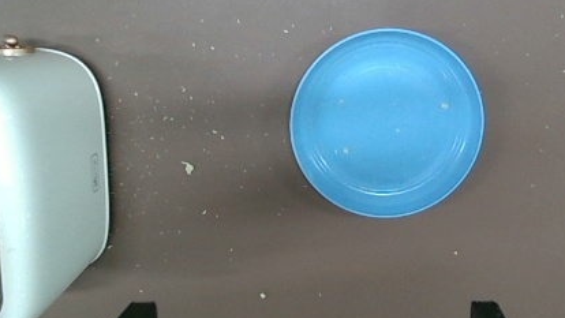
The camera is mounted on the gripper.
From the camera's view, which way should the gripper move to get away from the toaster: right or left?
right
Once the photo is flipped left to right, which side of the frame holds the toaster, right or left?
right
